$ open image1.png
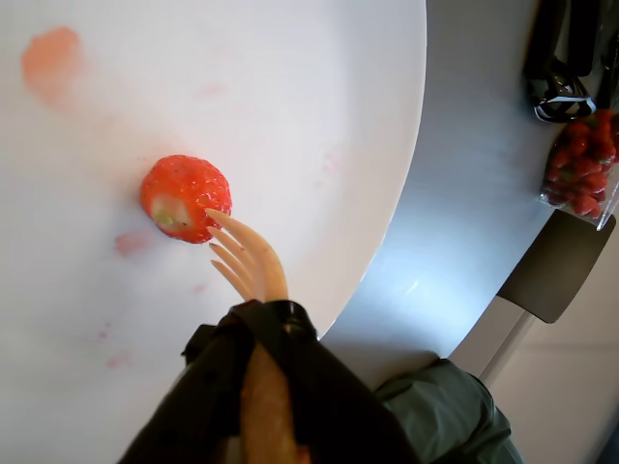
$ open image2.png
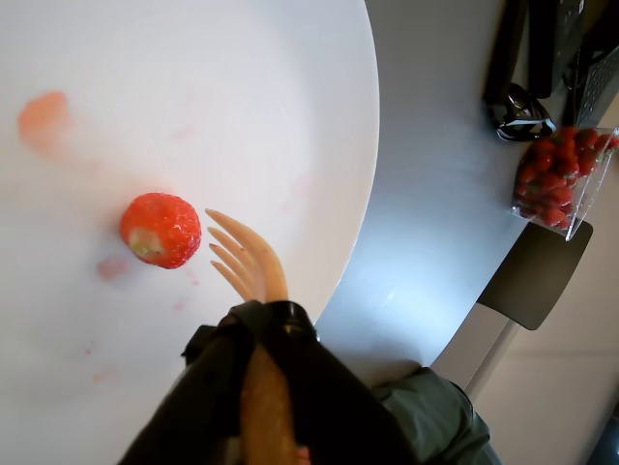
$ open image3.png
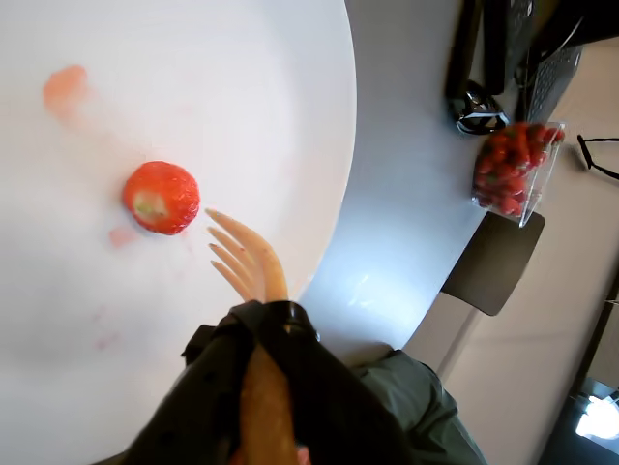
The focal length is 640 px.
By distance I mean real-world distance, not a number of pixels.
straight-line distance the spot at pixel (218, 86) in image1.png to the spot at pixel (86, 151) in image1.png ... 5.4 centimetres.
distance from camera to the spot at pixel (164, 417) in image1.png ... 9.4 centimetres.
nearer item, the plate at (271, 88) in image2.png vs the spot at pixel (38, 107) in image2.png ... The spot at pixel (38, 107) in image2.png.
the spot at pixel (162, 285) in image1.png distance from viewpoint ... 23.9 centimetres.
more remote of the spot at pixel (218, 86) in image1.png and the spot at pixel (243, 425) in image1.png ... The spot at pixel (218, 86) in image1.png.
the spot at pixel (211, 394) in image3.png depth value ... 10.0 centimetres.
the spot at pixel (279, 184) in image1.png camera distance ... 26.9 centimetres.
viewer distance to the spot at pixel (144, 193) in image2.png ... 21.6 centimetres.
